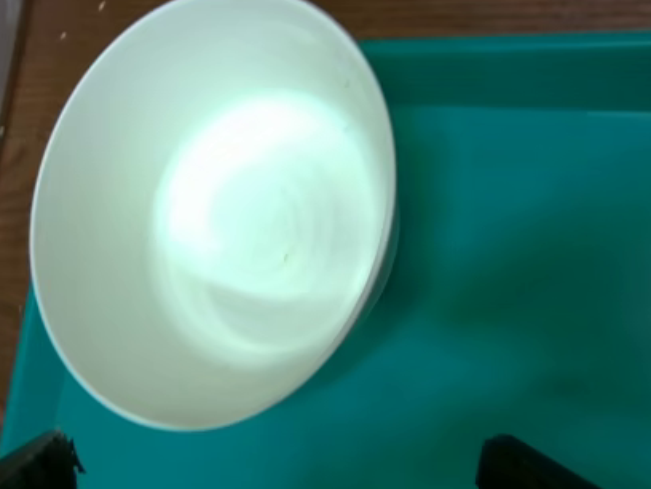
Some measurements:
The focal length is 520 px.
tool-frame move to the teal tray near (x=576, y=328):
right: 8 cm, up: 0 cm, forward: 5 cm
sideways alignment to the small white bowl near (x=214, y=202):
left: 2 cm
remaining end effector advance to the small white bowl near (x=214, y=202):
10 cm
